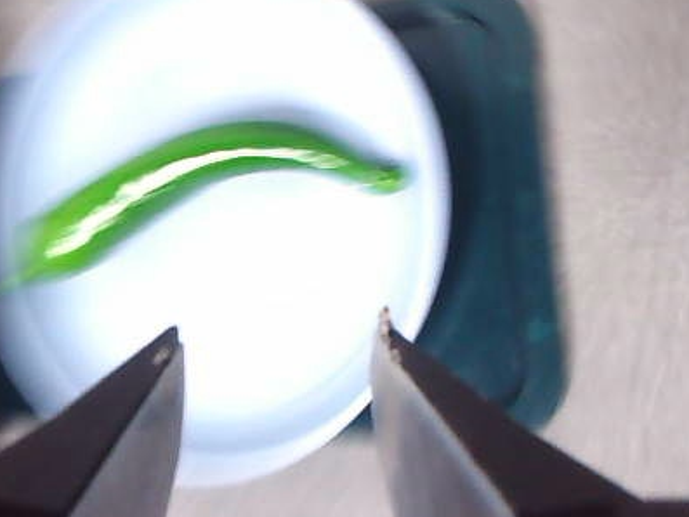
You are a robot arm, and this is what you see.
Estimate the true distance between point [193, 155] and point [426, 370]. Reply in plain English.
Around 190 mm.
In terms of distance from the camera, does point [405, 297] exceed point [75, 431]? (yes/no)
Yes.
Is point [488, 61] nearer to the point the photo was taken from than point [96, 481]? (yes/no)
No.
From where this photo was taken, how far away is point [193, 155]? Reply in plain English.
Its depth is about 284 mm.
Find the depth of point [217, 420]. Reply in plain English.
Maybe 302 mm.
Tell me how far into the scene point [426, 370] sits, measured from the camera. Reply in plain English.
Roughly 114 mm from the viewpoint.
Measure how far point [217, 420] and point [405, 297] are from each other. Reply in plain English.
Around 89 mm, point to point.
